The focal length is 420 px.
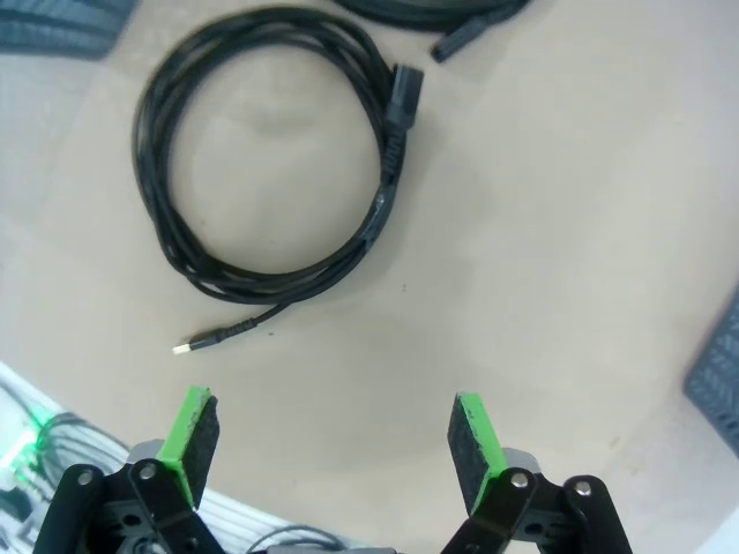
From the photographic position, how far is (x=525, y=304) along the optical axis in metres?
0.257

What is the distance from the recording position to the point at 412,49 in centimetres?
20.9

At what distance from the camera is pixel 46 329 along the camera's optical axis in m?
0.267

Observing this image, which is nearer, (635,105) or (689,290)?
(635,105)

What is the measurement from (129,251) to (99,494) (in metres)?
0.208

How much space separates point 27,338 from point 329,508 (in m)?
0.300

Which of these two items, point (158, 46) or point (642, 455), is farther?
point (642, 455)

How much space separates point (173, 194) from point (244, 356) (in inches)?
4.52

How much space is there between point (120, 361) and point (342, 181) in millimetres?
212

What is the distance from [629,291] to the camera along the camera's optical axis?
254mm

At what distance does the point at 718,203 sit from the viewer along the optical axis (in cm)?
23.2

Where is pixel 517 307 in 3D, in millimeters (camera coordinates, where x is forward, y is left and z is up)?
(257, -93, -15)

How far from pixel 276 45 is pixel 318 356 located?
19.3cm

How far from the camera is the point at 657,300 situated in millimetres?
256

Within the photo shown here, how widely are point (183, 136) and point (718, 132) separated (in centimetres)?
36.8

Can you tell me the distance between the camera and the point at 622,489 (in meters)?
0.317

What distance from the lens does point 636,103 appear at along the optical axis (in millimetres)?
214

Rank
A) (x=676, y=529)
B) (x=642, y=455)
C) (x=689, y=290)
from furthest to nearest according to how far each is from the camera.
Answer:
(x=676, y=529) → (x=642, y=455) → (x=689, y=290)

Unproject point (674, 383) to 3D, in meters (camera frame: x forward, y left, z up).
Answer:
(0.280, -0.253, -0.083)

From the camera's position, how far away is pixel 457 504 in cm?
31.3

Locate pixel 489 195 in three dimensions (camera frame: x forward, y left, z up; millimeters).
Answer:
(235, -68, 52)

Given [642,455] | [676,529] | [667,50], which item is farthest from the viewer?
[676,529]

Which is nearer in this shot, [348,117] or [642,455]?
[348,117]
